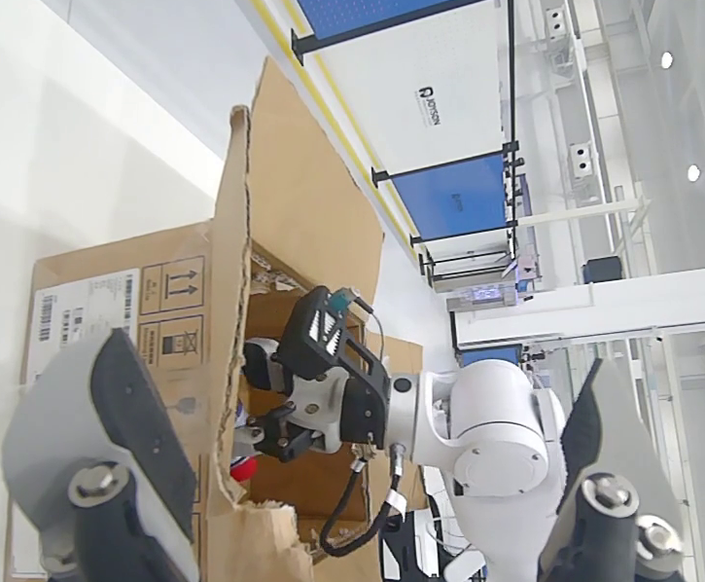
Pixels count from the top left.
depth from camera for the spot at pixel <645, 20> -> 6.37 m.
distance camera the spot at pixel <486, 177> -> 3.83 m.
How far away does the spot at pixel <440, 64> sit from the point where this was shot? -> 2.74 m.
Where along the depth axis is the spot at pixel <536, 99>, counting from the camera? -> 6.13 m.
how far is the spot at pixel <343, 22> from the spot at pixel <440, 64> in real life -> 0.60 m.
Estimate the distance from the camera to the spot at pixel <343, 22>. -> 2.49 m.
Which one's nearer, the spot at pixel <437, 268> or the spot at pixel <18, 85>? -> The spot at pixel <18, 85>.
